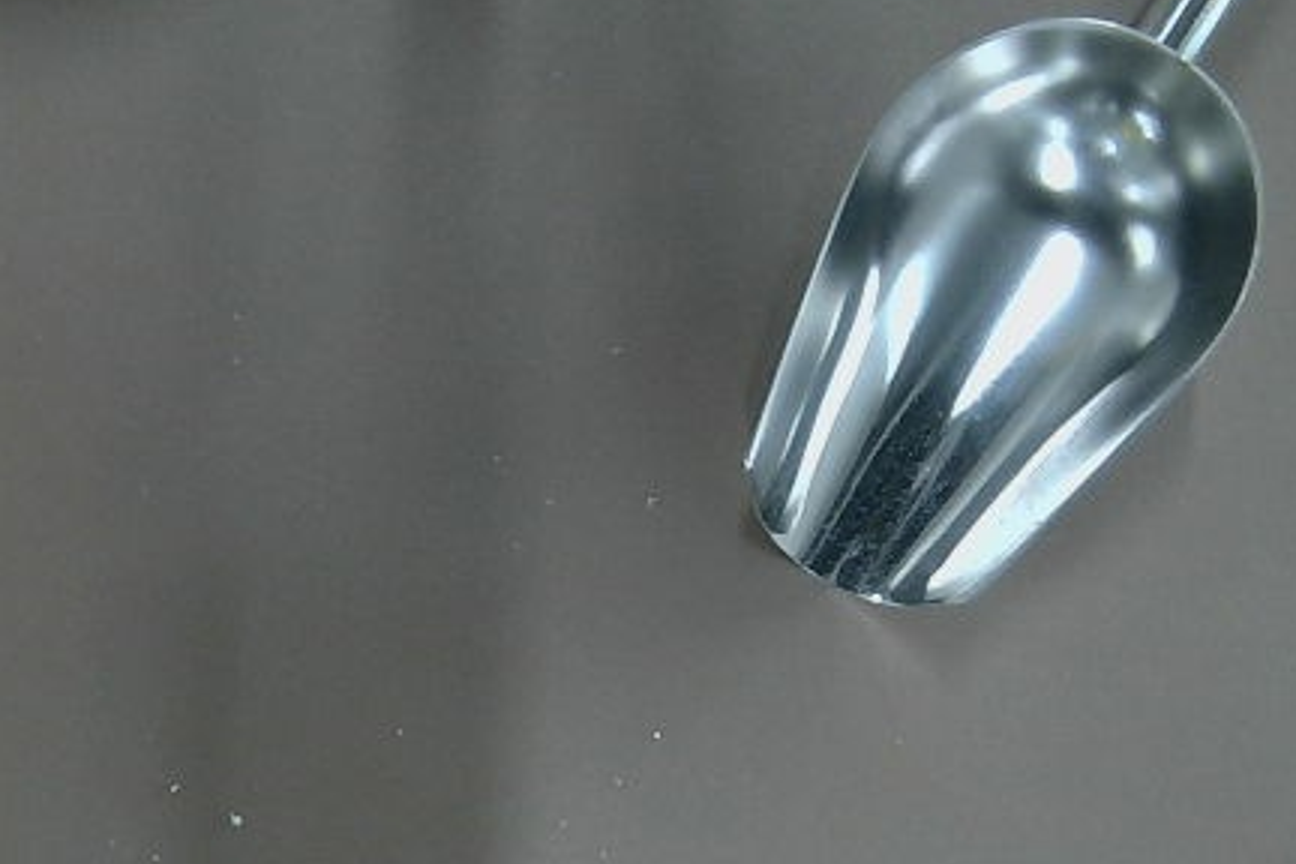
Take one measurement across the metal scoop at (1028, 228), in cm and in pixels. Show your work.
True size ≈ 9.8 cm
Opposite edges: (866, 147), (1225, 327)
Apparent size = √((1225 − 866)² + (327 − 147)²) = 402 px
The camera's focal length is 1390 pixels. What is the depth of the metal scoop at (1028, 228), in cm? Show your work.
Depth = focal length × true size / apparent size = 1390 × 9.8 / 402 = 33.9 cm
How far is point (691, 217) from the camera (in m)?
0.381
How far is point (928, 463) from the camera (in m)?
0.357
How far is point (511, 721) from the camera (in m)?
0.382
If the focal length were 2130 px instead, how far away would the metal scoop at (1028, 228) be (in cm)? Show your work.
Depth = focal length × true size / apparent size = 2130 × 9.8 / 402 = 51.9 cm
